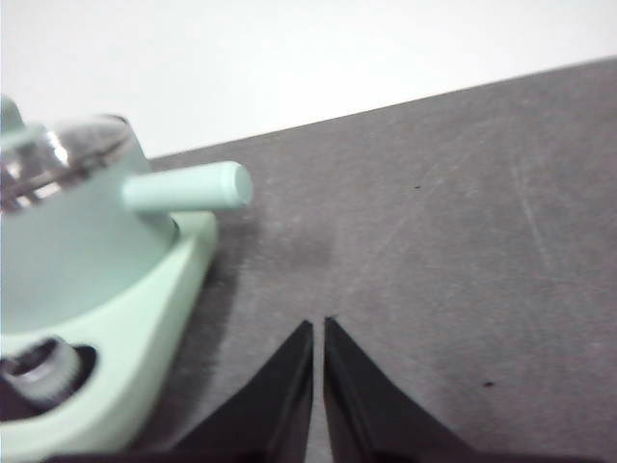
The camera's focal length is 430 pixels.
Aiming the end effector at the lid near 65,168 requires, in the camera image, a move up.
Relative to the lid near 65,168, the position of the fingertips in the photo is lower.
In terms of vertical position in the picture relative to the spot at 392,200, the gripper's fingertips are further down.
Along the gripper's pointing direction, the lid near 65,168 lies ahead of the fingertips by 6.3 in.
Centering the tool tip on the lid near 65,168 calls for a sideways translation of 6.1 in to the left.
